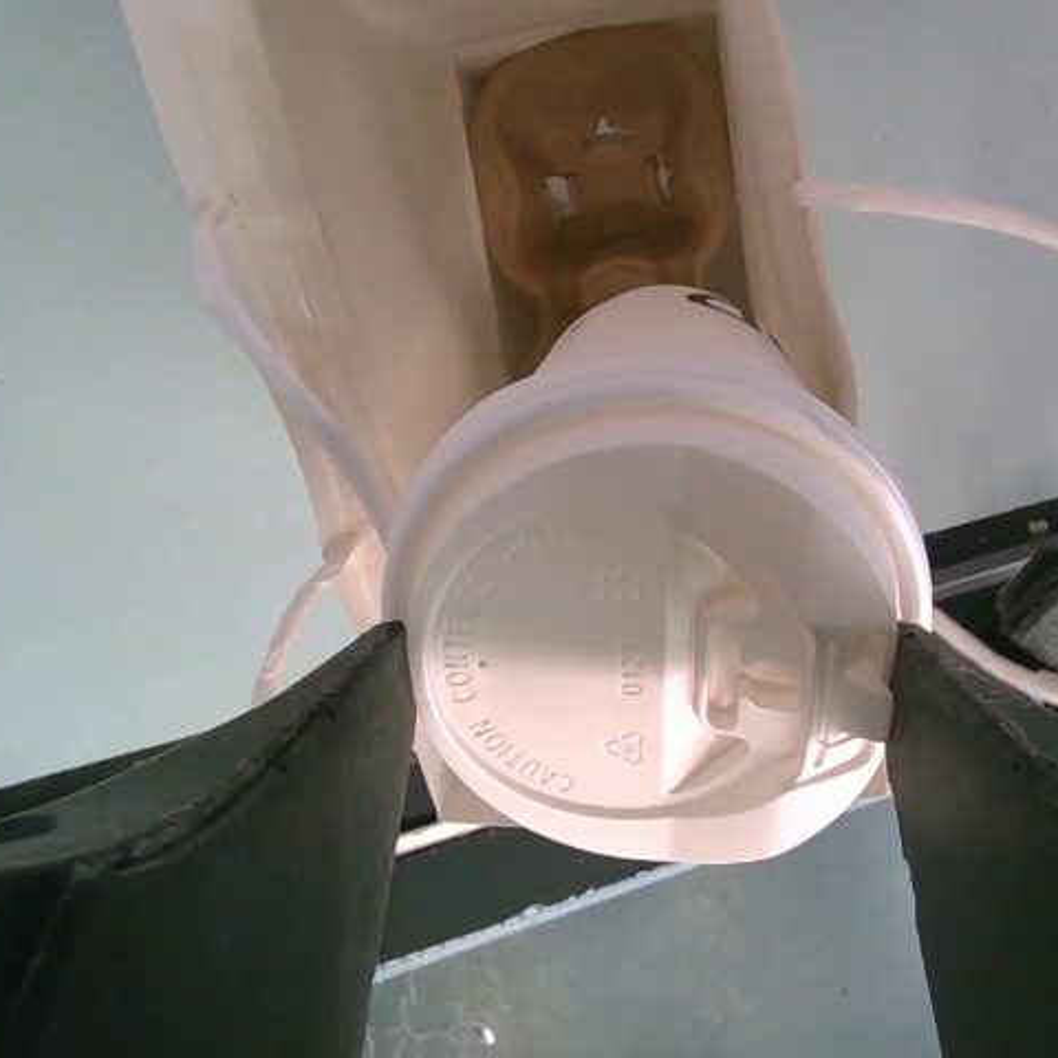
Input: Does the white plastic lid have a width larger than 200 mm?
Output: no
